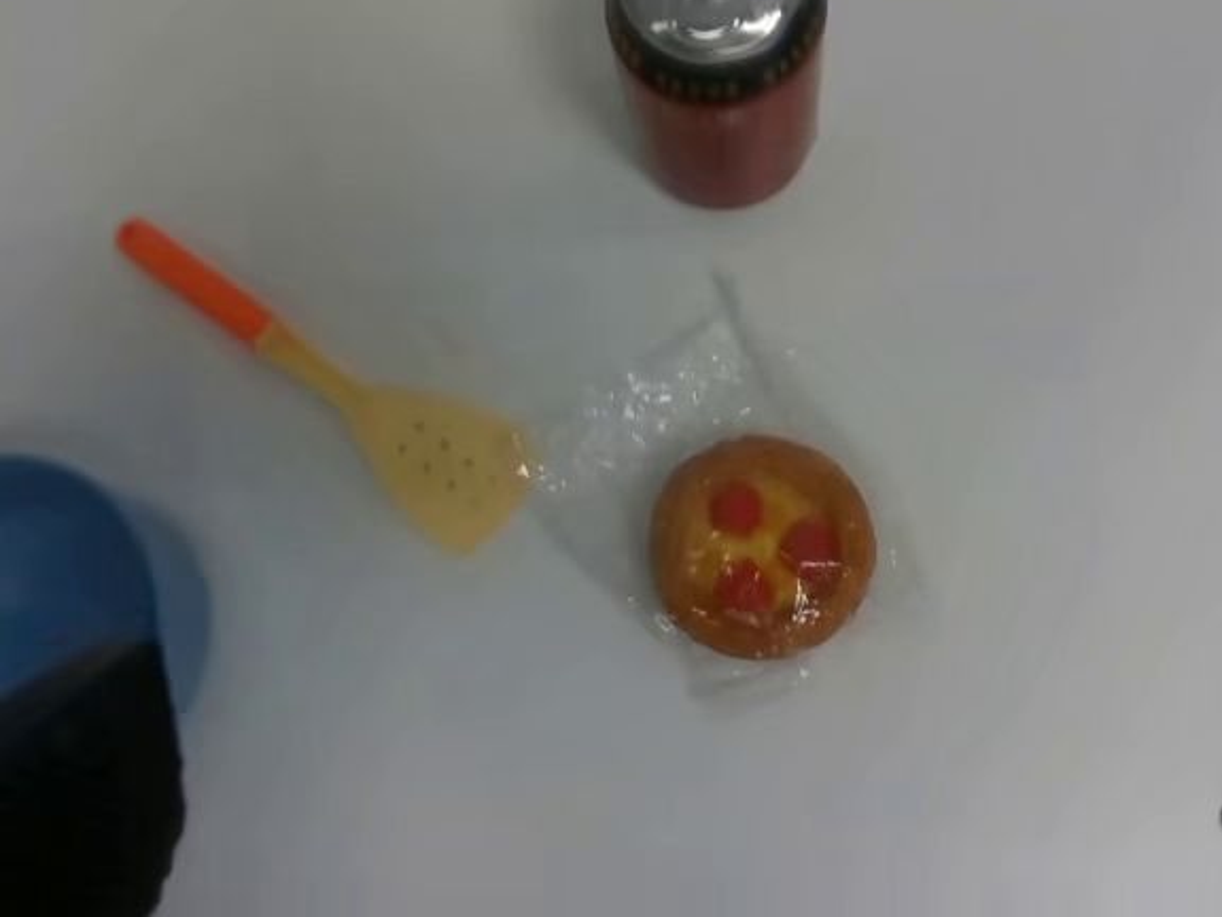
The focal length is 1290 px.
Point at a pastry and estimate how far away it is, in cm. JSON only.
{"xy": [762, 544], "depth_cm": 41.1}
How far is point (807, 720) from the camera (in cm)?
43.0
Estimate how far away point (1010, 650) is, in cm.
43.1
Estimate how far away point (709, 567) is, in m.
0.411
